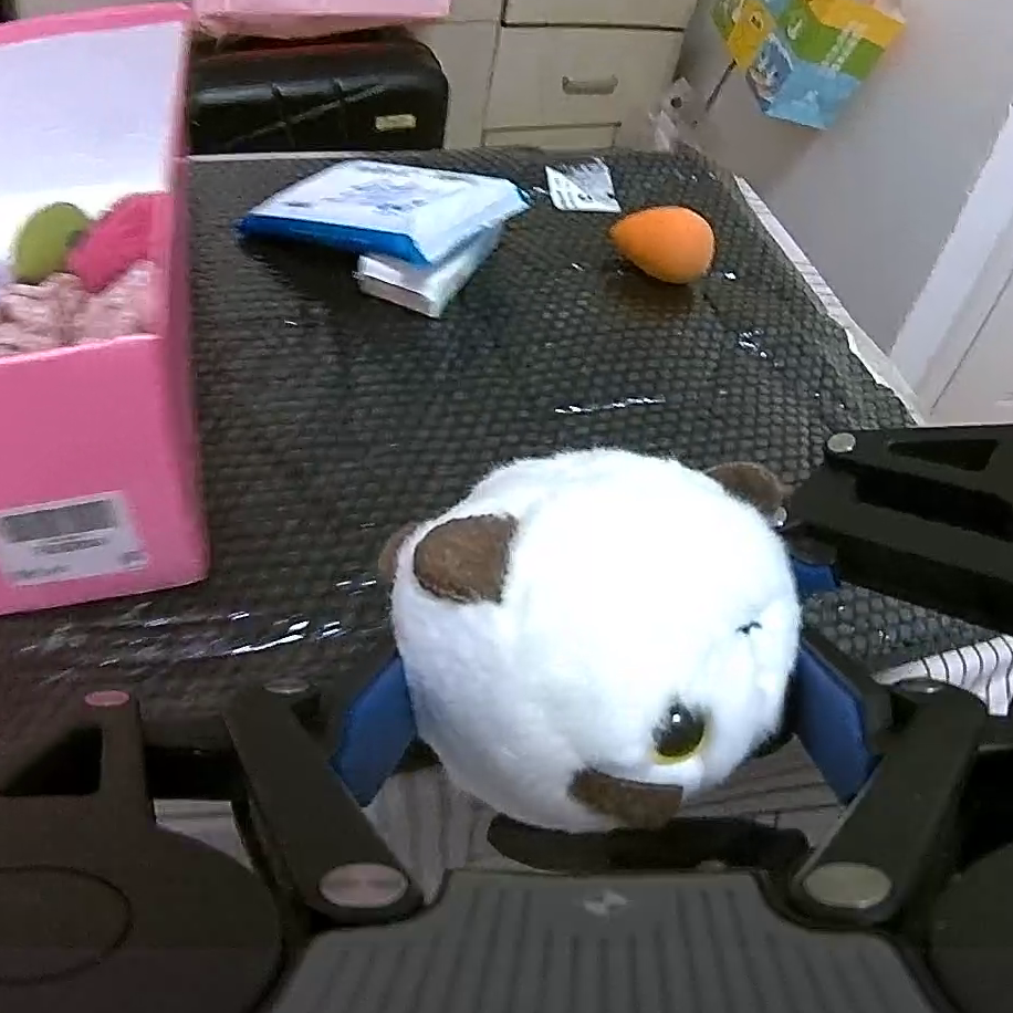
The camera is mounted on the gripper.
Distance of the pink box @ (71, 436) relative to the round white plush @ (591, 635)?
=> 15.9 centimetres
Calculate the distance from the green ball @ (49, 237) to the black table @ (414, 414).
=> 19.5 centimetres
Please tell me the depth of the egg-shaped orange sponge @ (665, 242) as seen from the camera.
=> 41.6 centimetres
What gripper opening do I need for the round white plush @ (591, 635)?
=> 6.6 centimetres
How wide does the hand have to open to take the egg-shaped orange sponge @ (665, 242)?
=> 5.5 centimetres
